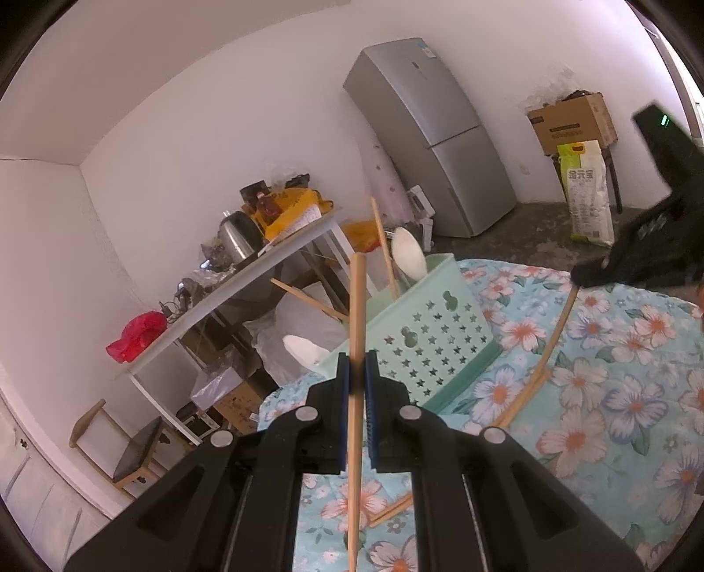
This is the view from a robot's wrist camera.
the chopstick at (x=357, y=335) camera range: 0.113 meters
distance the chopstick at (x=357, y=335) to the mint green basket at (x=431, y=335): 0.177 meters
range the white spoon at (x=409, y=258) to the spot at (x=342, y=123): 2.187 meters
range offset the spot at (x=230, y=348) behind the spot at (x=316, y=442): 1.268 meters
